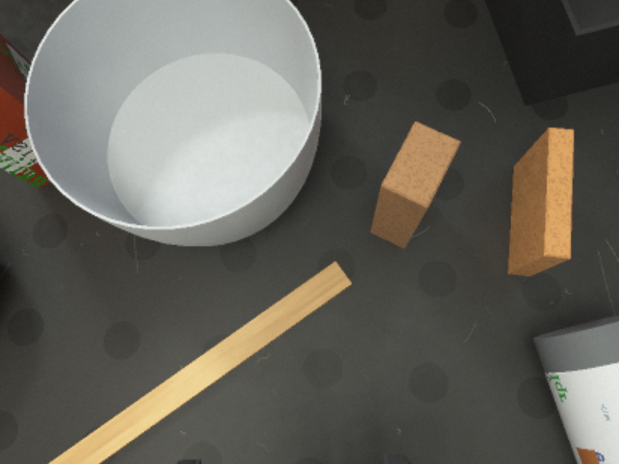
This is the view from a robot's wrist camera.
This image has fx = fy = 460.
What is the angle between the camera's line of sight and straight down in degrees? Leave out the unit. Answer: 16
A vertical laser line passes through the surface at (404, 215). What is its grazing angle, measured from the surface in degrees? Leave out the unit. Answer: 0
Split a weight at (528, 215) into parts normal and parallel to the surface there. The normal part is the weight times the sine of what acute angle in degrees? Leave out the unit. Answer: 0
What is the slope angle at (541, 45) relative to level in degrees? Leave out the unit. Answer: 90
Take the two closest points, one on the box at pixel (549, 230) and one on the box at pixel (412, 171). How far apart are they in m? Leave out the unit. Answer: 0.043
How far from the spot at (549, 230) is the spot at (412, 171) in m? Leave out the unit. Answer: 0.067
